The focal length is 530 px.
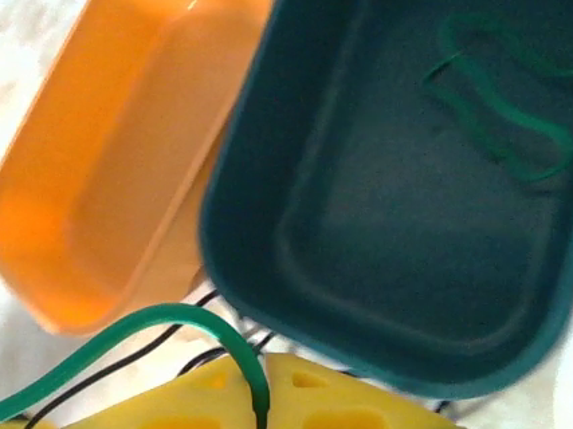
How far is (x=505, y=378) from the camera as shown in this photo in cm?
18.9

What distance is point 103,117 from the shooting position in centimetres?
38.9

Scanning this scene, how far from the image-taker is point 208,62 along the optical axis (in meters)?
0.370

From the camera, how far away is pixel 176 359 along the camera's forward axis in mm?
329

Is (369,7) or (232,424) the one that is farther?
(369,7)

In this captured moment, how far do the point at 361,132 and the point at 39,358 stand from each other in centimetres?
28.3

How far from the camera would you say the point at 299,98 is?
298mm

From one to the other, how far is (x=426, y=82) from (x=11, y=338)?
354mm

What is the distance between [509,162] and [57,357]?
322 millimetres

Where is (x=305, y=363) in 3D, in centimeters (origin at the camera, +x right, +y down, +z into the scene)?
(0.3, 2.4, 8.6)

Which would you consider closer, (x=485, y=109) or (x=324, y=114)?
(x=485, y=109)

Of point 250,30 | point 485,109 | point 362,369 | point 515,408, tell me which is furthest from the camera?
point 250,30

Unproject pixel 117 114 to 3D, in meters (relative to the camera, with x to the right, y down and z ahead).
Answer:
(-0.130, -0.077, 0.394)

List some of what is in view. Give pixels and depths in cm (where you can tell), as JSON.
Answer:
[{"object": "green cable", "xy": [130, 326]}, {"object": "teal tray", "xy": [242, 191], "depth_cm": 27.7}, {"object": "orange tray", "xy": [118, 150], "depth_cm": 39.1}]

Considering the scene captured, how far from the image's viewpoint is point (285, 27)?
0.274 m

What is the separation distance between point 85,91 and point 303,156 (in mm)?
177

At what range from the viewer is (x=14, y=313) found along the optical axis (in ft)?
1.336

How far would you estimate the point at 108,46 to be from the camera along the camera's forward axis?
14.57 inches
